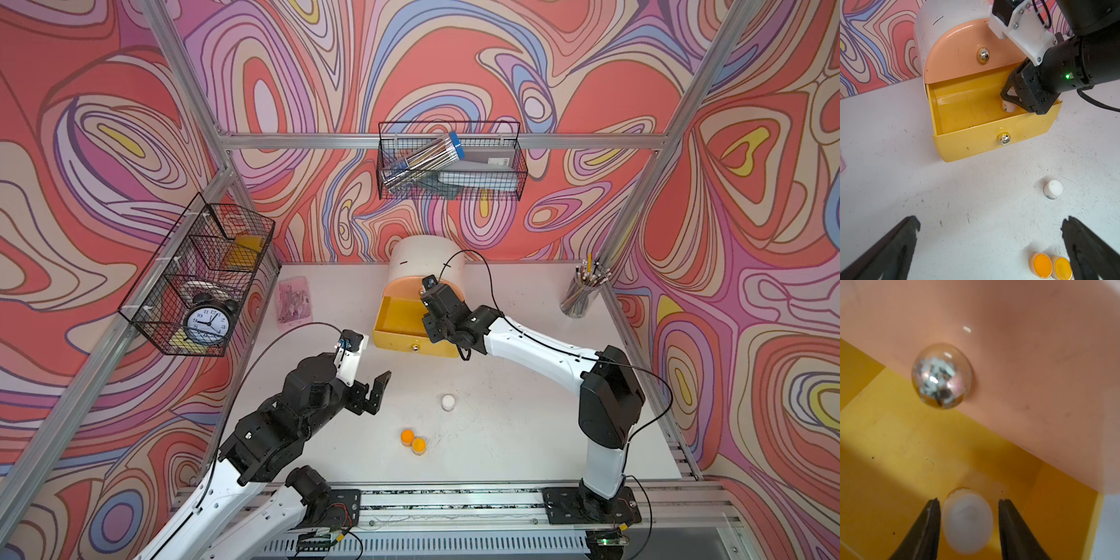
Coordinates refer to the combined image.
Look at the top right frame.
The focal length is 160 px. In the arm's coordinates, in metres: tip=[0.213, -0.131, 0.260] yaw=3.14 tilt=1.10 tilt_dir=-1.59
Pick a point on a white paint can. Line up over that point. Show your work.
White paint can: pixel (1053, 189)
Going straight down, the gripper lands at: (986, 247)
Offset right in the picture ≈ 0.140 m
Offset up in the picture ≈ 0.093 m
Picture right, in the arm's axes = (cos(yaw), sin(yaw)) = (cos(3.14), sin(3.14)) = (-1.000, 0.002)
Picture up, in the arm's axes = (-sin(yaw), cos(yaw)) = (-0.002, -1.000)
Move = offset right × picture right + offset up × picture up = 0.140 × (-1.000, 0.002) + 0.093 × (-0.002, -1.000) = (-0.140, -0.093) m
New position = tip + move = (0.213, -0.131) + (-0.140, -0.093) = (0.073, -0.224) m
Length of the move = √((-0.140)² + (-0.093)²) = 0.168 m
Lined up before the move (within 0.02 m)? 0.168 ≥ 0.02, so no
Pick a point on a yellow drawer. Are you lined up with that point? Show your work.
Yellow drawer: pixel (974, 145)
Going straight down, the gripper lands at: (986, 247)
Offset right in the picture ≈ -0.022 m
Offset up in the picture ≈ 0.133 m
Picture right, in the arm's axes = (cos(yaw), sin(yaw)) = (cos(3.14), sin(3.14)) = (-1.000, 0.002)
Picture up, in the arm's axes = (-sin(yaw), cos(yaw)) = (-0.002, -1.000)
Move = offset right × picture right + offset up × picture up = -0.022 × (-1.000, 0.002) + 0.133 × (-0.002, -1.000) = (0.022, -0.133) m
New position = tip + move = (0.213, -0.131) + (0.022, -0.133) = (0.235, -0.264) m
Length of the move = √(0.022² + (-0.133)²) = 0.135 m
Lined up (within 0.02 m)? 0.135 ≥ 0.02, so no
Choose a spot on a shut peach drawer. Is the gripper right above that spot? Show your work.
Shut peach drawer: pixel (958, 53)
Going straight down, the gripper lands at: (986, 247)
Offset right in the picture ≈ -0.050 m
Offset up in the picture ≈ 0.245 m
Picture right, in the arm's axes = (cos(yaw), sin(yaw)) = (cos(3.14), sin(3.14)) = (-1.000, 0.002)
Picture up, in the arm's axes = (-sin(yaw), cos(yaw)) = (-0.002, -1.000)
Move = offset right × picture right + offset up × picture up = -0.050 × (-1.000, 0.002) + 0.245 × (-0.002, -1.000) = (0.050, -0.245) m
New position = tip + move = (0.213, -0.131) + (0.050, -0.245) = (0.263, -0.376) m
Length of the move = √(0.050² + (-0.245)²) = 0.250 m
Lined up (within 0.02 m)? 0.250 ≥ 0.02, so no
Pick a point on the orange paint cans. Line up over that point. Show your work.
Orange paint cans: pixel (1042, 265)
Going straight down, the gripper lands at: (986, 247)
Offset right in the picture ≈ 0.093 m
Offset up in the picture ≈ -0.026 m
Picture right, in the arm's axes = (cos(yaw), sin(yaw)) = (cos(3.14), sin(3.14)) = (-1.000, 0.002)
Picture up, in the arm's axes = (-sin(yaw), cos(yaw)) = (-0.002, -1.000)
Move = offset right × picture right + offset up × picture up = 0.093 × (-1.000, 0.002) + (-0.026) × (-0.002, -1.000) = (-0.093, 0.026) m
New position = tip + move = (0.213, -0.131) + (-0.093, 0.026) = (0.120, -0.105) m
Length of the move = √((-0.093)² + 0.026²) = 0.097 m
Lined up before the move (within 0.02 m)? 0.097 ≥ 0.02, so no
